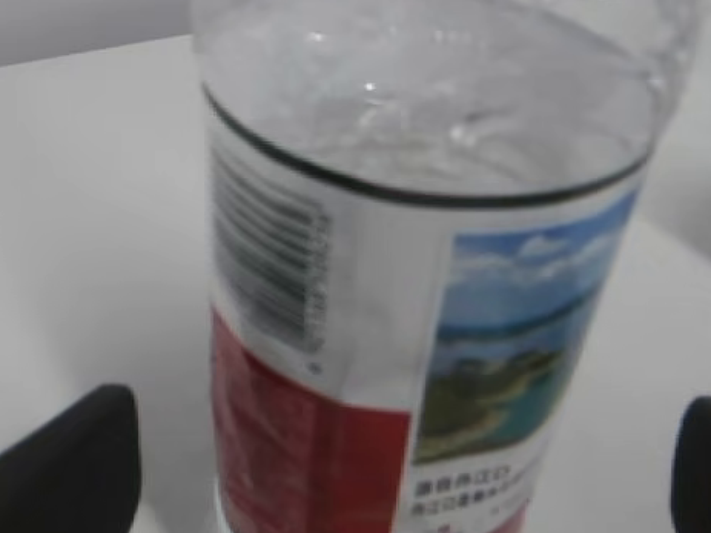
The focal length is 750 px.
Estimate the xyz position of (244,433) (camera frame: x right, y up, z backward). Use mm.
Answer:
(-17, -26, -119)

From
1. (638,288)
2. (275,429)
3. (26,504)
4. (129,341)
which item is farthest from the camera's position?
(638,288)

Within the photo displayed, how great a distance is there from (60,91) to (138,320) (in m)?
0.160

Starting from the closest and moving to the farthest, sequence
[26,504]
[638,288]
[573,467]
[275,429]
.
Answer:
[26,504] < [275,429] < [573,467] < [638,288]

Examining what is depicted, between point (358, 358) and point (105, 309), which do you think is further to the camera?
point (105, 309)

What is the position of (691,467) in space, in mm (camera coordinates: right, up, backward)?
(50, -30, -113)

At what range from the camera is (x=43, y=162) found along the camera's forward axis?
0.299m

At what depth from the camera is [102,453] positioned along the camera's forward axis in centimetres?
10.8

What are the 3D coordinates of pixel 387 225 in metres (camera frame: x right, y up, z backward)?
(0.004, 0.005, -0.083)

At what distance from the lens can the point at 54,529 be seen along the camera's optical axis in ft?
0.318

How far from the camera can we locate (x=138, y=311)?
9.33 inches

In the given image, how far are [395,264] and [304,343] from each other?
19mm

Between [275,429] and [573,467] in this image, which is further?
[573,467]

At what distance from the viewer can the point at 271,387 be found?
107 millimetres

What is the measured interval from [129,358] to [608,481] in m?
0.135

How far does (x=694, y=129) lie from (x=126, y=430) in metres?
0.330

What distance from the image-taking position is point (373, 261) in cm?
8.6

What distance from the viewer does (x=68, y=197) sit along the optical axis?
0.281 metres

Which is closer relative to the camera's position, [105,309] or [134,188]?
[105,309]

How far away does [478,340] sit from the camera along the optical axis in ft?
0.301

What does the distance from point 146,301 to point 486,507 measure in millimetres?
152

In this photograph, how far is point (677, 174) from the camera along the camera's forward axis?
328 mm

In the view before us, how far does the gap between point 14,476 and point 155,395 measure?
12.1 cm
